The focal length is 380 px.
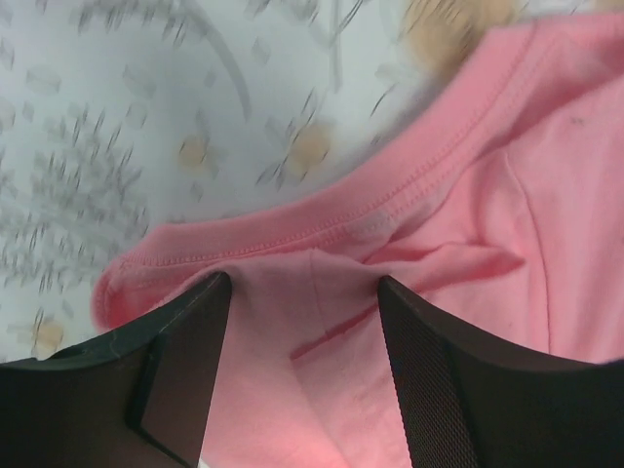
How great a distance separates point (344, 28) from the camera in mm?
126

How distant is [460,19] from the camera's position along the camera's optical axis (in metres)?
0.127

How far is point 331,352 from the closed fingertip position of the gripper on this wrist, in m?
0.030

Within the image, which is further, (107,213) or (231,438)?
(231,438)

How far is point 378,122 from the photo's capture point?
136mm

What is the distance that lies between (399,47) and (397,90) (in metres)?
0.014

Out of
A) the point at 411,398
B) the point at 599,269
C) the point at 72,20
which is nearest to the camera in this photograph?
the point at 411,398

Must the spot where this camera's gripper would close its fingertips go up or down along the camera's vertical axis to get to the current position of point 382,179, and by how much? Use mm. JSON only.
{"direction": "up", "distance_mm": 38}

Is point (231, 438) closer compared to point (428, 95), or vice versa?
point (428, 95)

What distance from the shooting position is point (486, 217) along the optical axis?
0.135 m

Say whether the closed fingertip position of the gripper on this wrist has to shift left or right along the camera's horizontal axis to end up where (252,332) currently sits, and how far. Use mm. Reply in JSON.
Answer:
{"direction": "left", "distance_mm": 19}

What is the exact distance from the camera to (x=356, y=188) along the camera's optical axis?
5.28 inches

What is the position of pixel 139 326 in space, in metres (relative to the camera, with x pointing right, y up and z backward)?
(-0.039, -0.021, -0.091)

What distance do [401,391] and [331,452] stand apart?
7.6 cm

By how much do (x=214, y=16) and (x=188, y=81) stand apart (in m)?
0.022

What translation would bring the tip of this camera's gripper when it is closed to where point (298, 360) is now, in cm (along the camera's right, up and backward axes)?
(-0.1, -3.1, -0.3)

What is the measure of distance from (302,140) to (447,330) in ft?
0.265

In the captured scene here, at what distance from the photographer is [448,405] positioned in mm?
75

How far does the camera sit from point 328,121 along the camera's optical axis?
0.135m

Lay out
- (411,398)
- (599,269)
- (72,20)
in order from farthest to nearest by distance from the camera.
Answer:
(599,269), (72,20), (411,398)

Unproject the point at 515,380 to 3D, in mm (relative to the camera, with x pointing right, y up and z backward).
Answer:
(29, -19, -51)

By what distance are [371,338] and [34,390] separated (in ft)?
0.390

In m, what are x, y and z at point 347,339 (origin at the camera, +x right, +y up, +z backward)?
(0.017, -0.039, -0.148)

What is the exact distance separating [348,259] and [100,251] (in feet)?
0.308

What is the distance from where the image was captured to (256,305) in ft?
0.472

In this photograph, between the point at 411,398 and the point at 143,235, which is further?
the point at 143,235

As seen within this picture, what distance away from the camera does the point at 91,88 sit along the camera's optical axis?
0.419 feet
